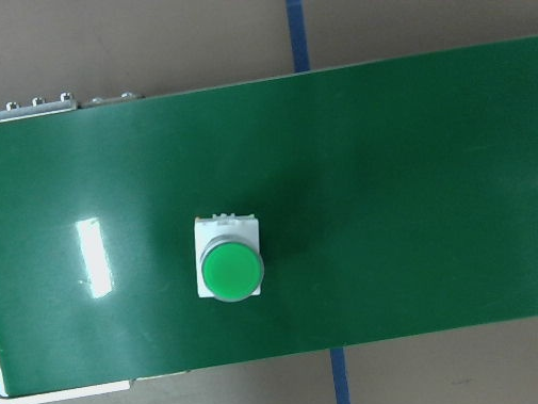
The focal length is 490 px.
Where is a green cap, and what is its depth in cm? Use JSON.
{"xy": [231, 267], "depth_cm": 21.7}
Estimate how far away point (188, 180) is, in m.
0.259
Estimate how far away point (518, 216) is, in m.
0.264
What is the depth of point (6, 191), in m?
0.258
